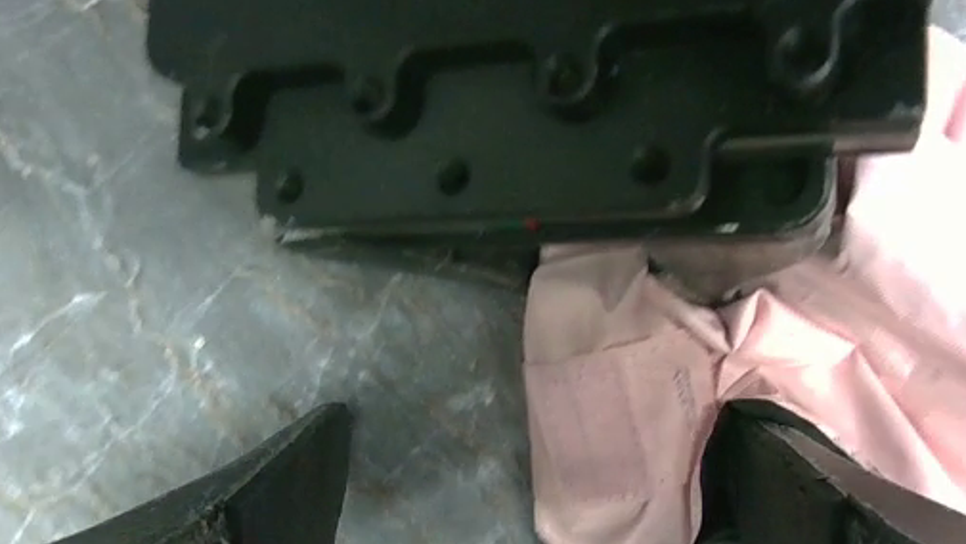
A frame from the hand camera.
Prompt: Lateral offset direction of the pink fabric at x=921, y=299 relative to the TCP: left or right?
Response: right

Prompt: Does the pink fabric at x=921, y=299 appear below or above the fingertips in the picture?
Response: above

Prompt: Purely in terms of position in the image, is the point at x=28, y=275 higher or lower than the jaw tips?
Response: higher

